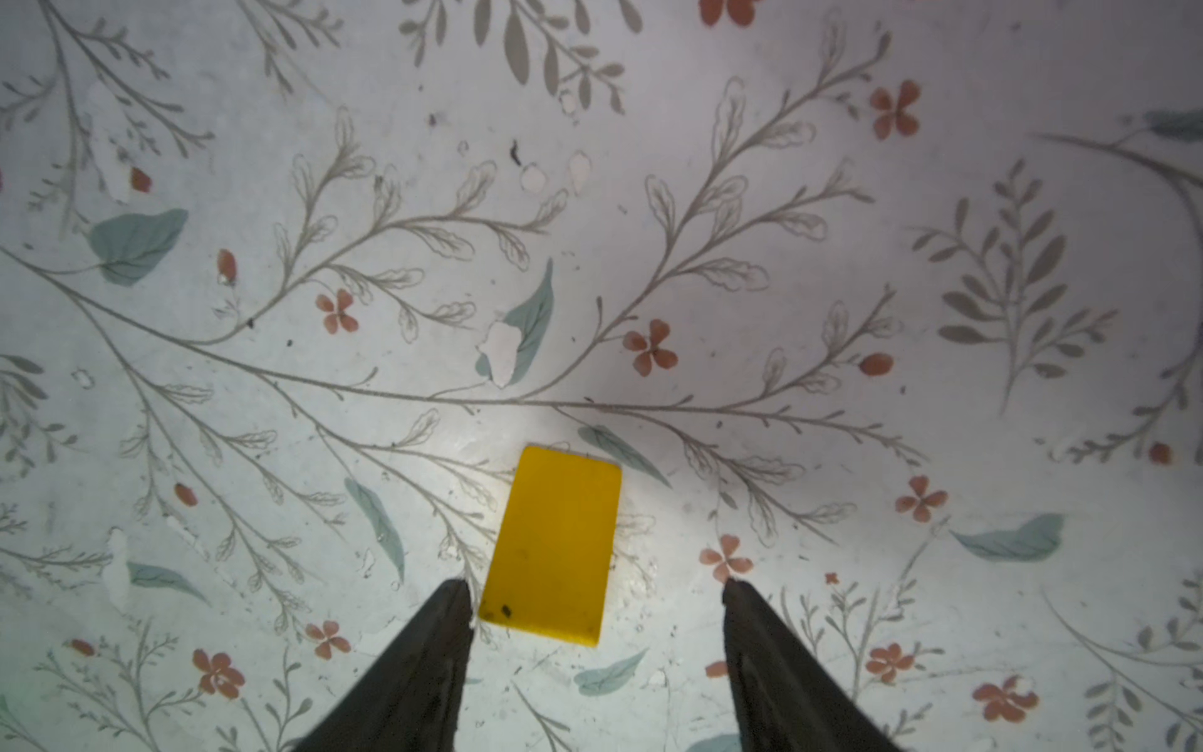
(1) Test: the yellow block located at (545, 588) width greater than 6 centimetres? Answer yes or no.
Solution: no
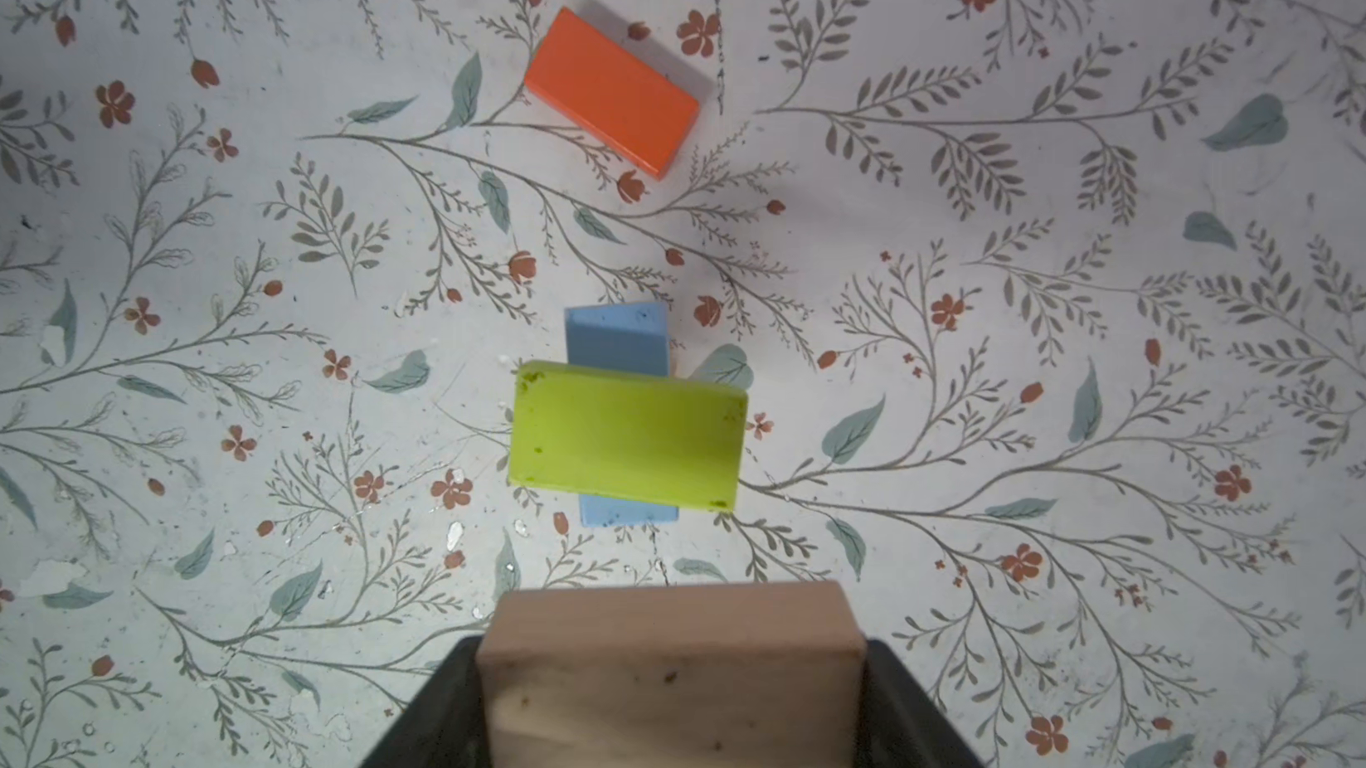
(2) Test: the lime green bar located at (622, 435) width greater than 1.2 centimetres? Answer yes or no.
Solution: yes
